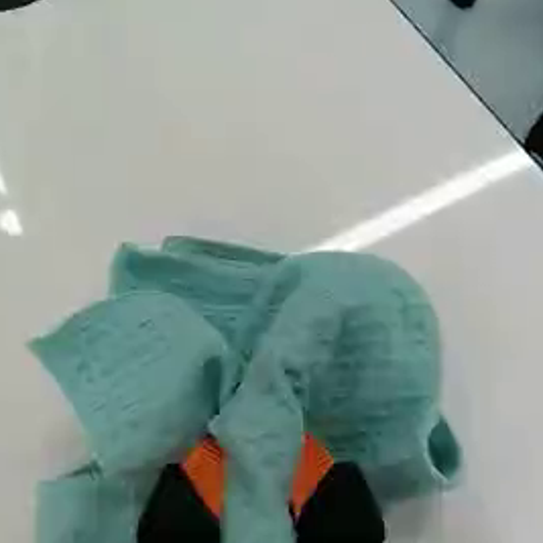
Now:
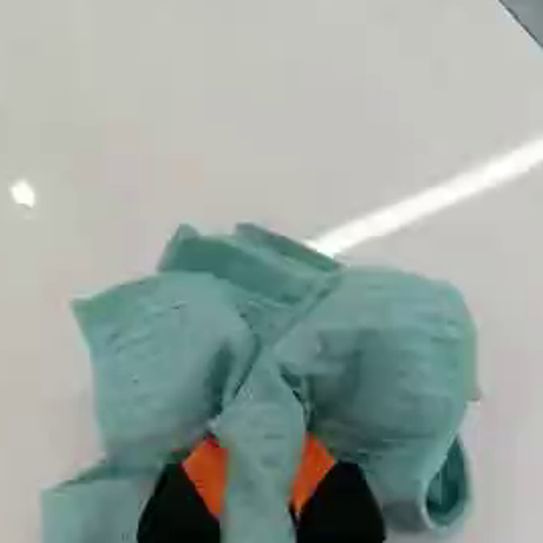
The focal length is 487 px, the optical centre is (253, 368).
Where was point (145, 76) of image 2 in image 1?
[84, 153]
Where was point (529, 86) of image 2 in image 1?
[479, 152]
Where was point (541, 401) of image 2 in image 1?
[497, 496]
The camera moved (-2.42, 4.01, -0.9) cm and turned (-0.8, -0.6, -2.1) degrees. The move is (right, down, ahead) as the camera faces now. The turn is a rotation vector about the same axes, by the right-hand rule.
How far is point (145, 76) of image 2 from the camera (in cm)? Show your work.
Same point in image 1: (84, 153)
Lens distortion: small
Without the rotation = (84, 153) rotated by (0.8, 0.6, 2.1) degrees = (97, 140)
Shift in y = 140 - 76 = 64 px
Pixels from centre = 140 - 368 = -228 px
Depth = (focal length * move down - pixels from centre * move ahead) / shift = (487 * 4.01 - (-228) * (-0.9)) / 64 = (1952.87 - 205.2) / 64 = 1747.67 / 64 = 27.3 cm
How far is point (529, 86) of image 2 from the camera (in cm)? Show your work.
Same point in image 1: (479, 152)
Lens distortion: small
Without the rotation = (479, 152) rotated by (0.8, 0.6, 2.1) degrees = (495, 151)
Shift in y = 151 - 86 = 65 px
Pixels from centre = 151 - 368 = -217 px
Depth = (focal length * move down - pixels from centre * move ahead) / shift = (487 * 4.01 - (-217) * (-0.9)) / 65 = (1952.87 - 195.3) / 65 = 1757.57 / 65 = 27.0 cm
